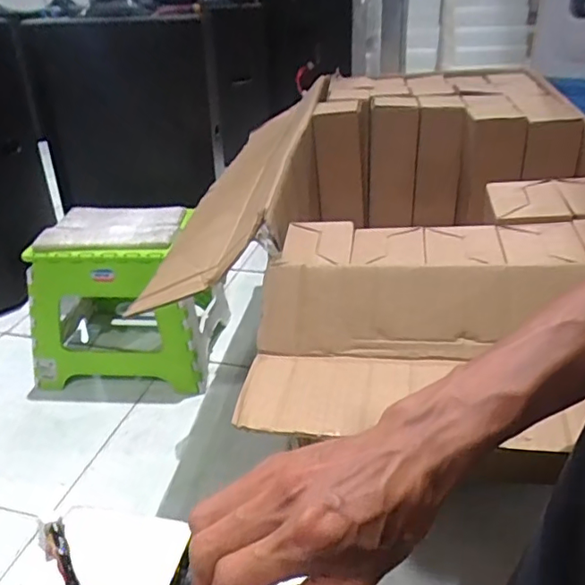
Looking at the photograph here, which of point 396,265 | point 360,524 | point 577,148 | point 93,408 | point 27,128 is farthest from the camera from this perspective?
point 27,128

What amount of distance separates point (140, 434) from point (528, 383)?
73.8 cm

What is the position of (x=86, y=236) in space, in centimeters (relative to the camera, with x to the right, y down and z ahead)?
(-35.4, -9.6, 96.7)

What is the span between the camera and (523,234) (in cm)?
57.9

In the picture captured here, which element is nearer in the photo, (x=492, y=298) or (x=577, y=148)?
(x=492, y=298)

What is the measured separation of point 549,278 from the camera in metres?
0.511

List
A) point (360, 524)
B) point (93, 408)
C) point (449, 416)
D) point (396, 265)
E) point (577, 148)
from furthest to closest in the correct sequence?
point (93, 408) → point (577, 148) → point (396, 265) → point (449, 416) → point (360, 524)

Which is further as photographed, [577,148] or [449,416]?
[577,148]

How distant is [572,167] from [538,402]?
28.48 inches

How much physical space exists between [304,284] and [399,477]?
0.973 ft

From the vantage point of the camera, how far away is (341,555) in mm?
245

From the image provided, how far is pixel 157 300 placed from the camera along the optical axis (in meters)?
0.629

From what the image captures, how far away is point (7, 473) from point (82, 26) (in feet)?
2.760

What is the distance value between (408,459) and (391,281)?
273 millimetres

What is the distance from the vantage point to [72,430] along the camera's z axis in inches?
36.44

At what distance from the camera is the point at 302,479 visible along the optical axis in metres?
0.262

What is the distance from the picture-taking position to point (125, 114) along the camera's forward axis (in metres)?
1.239

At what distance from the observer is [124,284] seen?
3.086 feet

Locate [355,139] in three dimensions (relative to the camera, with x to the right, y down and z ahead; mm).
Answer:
(106, -256, 944)

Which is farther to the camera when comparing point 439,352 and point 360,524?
point 439,352

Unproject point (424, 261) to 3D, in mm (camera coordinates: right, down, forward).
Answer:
(127, -30, 541)

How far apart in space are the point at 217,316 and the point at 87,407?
0.329m

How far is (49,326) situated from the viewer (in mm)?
977
